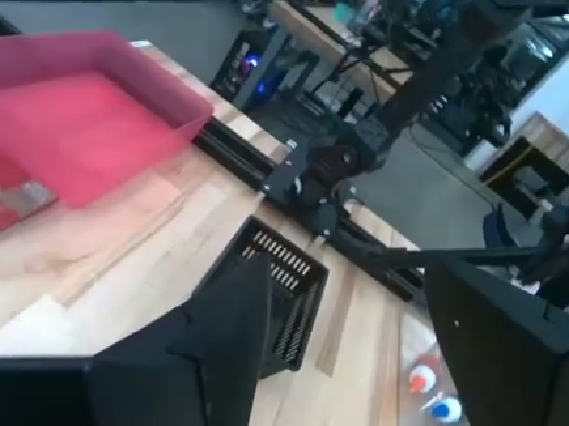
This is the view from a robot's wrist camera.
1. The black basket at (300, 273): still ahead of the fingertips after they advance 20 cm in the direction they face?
Yes
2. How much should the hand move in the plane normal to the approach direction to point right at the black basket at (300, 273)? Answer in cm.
Left 2.9 cm, down 20.4 cm
